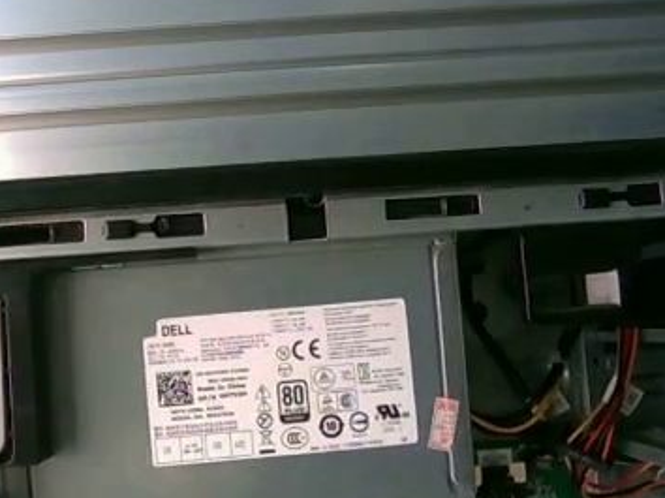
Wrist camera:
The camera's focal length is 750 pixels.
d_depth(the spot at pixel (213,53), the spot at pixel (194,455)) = 176 mm.
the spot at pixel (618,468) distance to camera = 353 mm.
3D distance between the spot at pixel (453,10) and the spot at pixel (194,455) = 286 mm.
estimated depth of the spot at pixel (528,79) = 403 mm.
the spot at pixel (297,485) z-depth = 212 mm.
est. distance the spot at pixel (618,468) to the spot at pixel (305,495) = 201 mm.
